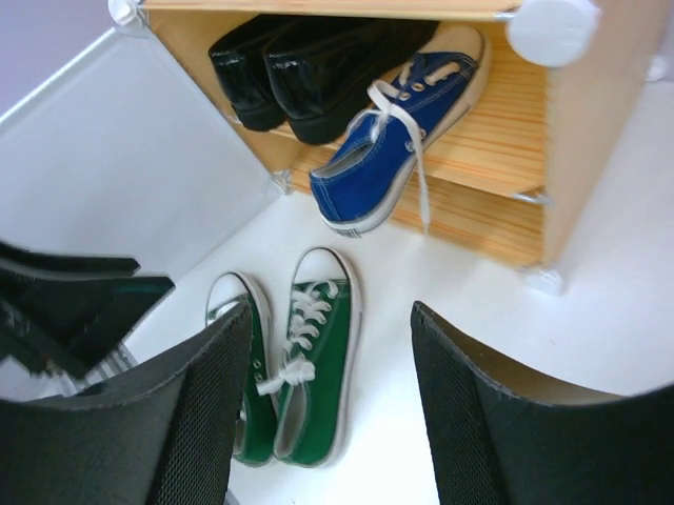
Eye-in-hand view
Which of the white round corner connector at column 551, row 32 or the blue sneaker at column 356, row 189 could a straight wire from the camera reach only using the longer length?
the blue sneaker
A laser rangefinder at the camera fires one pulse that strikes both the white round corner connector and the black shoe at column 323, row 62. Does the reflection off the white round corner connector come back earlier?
yes
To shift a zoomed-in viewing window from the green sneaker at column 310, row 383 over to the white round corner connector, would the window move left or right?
right
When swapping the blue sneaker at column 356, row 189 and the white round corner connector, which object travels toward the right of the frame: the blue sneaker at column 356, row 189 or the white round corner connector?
the blue sneaker
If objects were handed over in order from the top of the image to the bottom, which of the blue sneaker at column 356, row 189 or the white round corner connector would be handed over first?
the white round corner connector
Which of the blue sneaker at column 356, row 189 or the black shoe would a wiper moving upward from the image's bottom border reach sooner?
the blue sneaker
